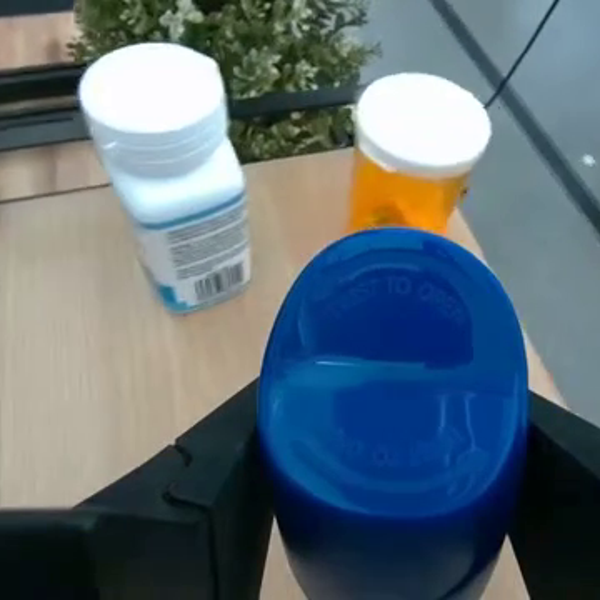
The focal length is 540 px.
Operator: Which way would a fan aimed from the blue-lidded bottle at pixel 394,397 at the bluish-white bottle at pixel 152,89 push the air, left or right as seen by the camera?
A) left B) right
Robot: A
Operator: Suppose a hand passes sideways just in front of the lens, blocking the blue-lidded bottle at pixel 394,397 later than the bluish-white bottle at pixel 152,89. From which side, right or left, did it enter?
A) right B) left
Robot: B
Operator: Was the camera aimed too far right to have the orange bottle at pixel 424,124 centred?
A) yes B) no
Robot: B
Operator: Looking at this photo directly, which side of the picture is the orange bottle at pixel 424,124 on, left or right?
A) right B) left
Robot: A
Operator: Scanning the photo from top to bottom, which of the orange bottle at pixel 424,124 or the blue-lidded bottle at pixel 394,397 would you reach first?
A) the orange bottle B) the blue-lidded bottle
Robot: A
